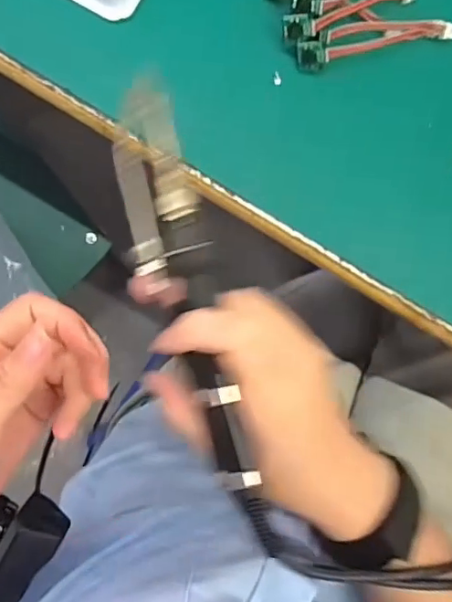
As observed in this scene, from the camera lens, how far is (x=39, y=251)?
0.595 metres

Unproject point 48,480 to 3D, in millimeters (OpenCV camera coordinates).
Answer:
(-160, 159, 465)

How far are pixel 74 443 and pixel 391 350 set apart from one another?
0.301 meters

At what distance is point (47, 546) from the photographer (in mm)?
273

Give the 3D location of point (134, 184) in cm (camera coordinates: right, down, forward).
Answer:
(-4.1, -5.1, 23.4)

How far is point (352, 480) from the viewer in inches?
10.22

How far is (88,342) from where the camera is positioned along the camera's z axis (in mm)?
238

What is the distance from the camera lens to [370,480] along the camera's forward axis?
0.266 meters

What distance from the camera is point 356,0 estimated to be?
0.307 meters

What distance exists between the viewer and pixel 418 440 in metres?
0.457

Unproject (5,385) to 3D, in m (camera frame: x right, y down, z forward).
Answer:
(-0.092, 0.035, 0.214)

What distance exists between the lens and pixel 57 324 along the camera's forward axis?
0.236 m

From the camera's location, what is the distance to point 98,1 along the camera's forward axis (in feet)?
0.971
